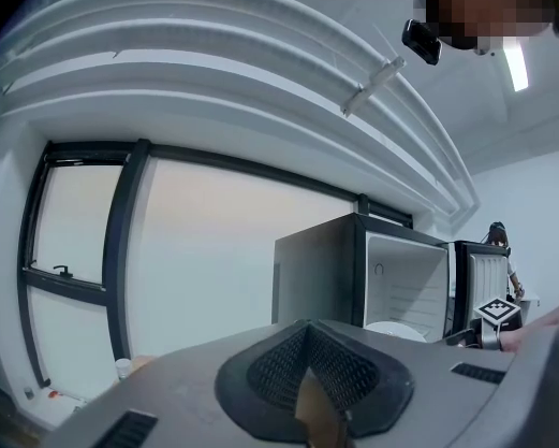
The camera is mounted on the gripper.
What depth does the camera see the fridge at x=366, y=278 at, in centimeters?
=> 18.5 cm
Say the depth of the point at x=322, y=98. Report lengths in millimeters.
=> 774 mm
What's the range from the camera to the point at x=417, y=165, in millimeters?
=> 1141 mm
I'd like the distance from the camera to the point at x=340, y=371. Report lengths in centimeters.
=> 6.2 cm
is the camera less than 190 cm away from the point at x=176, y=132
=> Yes
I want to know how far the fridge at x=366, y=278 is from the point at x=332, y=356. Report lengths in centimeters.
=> 14.3 cm
